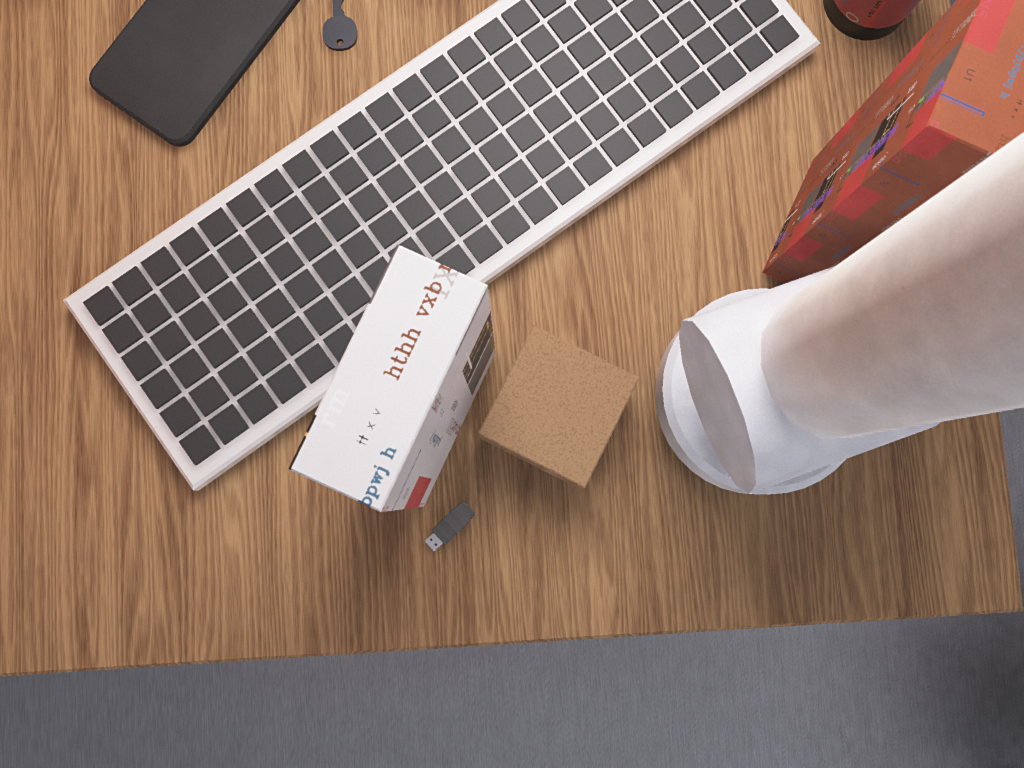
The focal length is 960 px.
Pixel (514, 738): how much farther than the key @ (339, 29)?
0.831 m
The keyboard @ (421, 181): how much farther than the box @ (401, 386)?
0.175 m
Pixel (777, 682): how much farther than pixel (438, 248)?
0.869 m
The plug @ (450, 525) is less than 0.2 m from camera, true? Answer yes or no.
No
